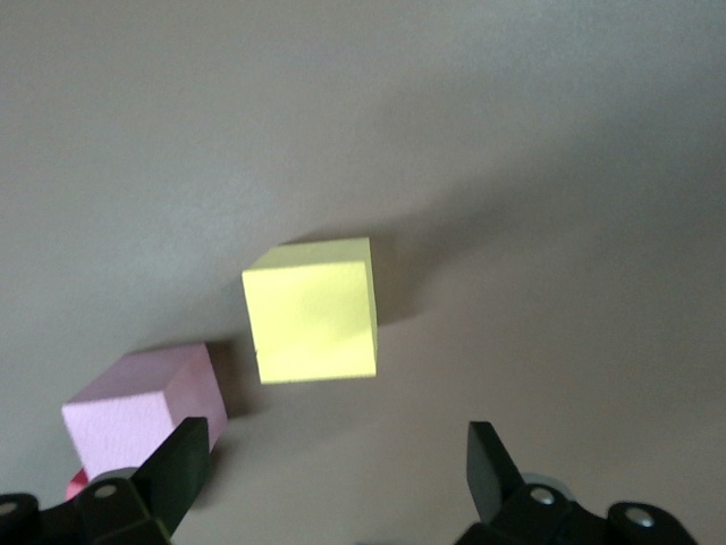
Estimate depth: the yellow block at (310, 309). No need to be exact. Spell it out.
=> two hundred seventeen millimetres
Estimate depth: the spot at pixel (429, 437). No need to be exact. Spell it out.
=> three hundred six millimetres
Estimate depth: the pink block at (142, 403). No need to be exact. Spell it out.
=> two hundred thirty-six millimetres
